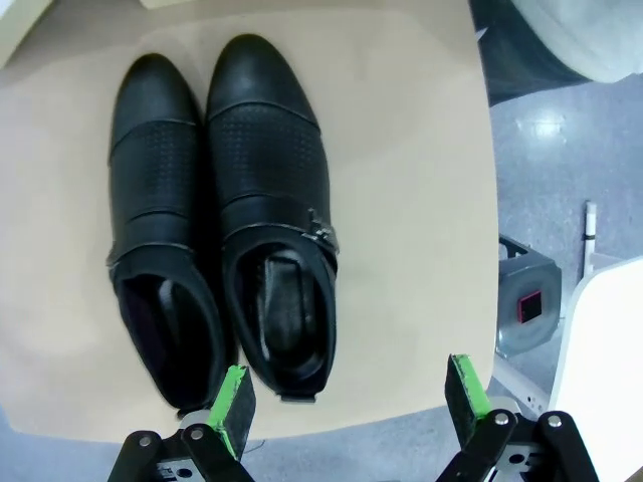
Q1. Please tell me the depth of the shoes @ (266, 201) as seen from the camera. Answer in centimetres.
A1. 23.1

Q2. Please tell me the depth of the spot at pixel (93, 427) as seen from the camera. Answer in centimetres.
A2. 32.7

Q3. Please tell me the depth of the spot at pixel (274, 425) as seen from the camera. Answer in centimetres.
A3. 32.6

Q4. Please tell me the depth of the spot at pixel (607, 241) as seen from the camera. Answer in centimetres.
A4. 121.3

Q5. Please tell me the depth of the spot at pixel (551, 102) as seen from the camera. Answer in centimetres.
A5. 110.5

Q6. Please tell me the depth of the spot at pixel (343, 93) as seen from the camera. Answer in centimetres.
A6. 27.1

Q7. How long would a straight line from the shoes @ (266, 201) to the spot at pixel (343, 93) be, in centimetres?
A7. 11.5

